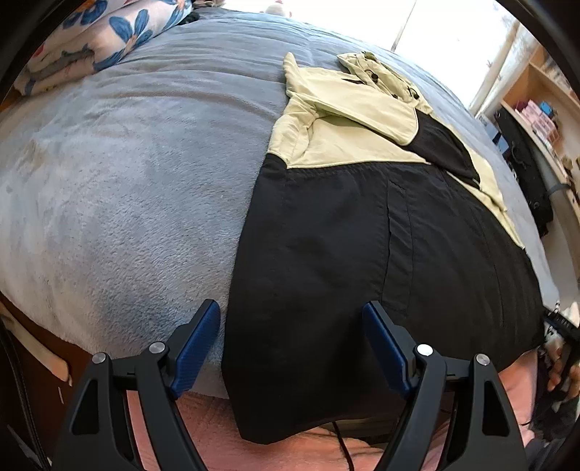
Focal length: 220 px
(1) What's the distance between pixel [119, 111] and pixel [203, 80] in m?
Solution: The Euclidean distance from pixel [119, 111] to pixel [203, 80] measures 0.135 m.
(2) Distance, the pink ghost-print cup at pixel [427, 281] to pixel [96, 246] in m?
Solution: I can't see the pink ghost-print cup here.
(3) How far back from the lens is pixel [340, 195] in m?
Solution: In camera coordinates, pixel [340, 195] has a depth of 0.177 m.
(4) Tell me the distance from the viewpoint to the grey bed at pixel [137, 188]. Report lengths in m.
Solution: The grey bed at pixel [137, 188] lies at roughly 0.134 m from the camera.
